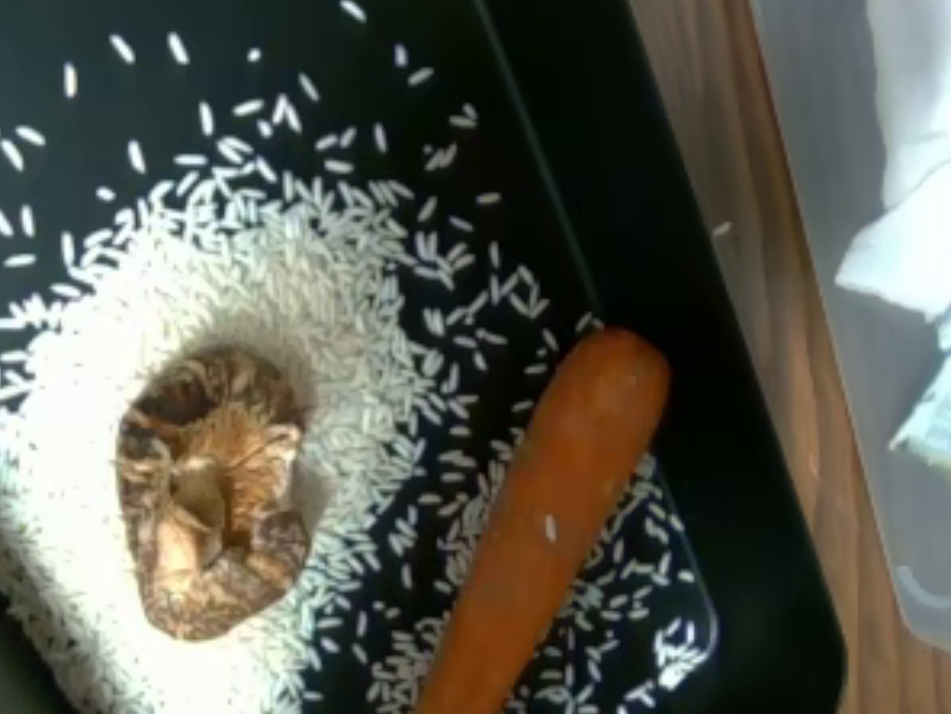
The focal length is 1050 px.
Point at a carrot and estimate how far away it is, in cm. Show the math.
Pixel: (579, 448)
Opposite edges: (477, 557), (563, 600)
Size in the image = √((563 - 477)² + (600 - 557)²) = 96 px
Physical size ≈ 2.4 cm
Depth = focal length · physical size / size in the image = 1050 · 2.4 / 96 = 26.2 cm
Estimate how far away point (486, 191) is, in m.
0.259
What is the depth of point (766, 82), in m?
0.281
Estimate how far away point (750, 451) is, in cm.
26.1
